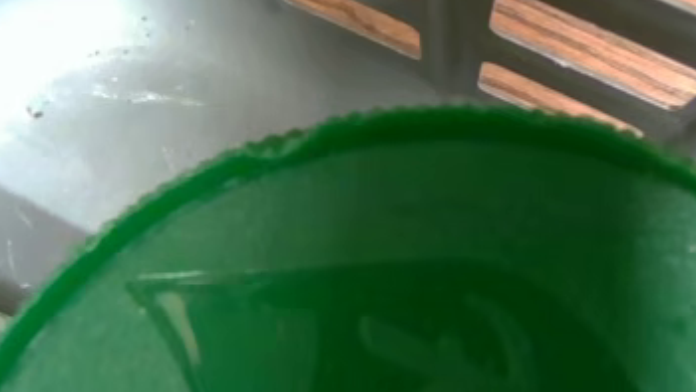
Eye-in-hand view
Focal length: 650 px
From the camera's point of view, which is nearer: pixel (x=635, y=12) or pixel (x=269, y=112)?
pixel (x=635, y=12)

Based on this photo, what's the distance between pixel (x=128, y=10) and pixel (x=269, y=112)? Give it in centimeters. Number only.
3.3

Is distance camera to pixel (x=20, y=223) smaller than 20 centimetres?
yes

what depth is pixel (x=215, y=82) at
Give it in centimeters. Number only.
13.1

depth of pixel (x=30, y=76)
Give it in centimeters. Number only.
13.7

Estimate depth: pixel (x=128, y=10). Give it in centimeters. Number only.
13.0

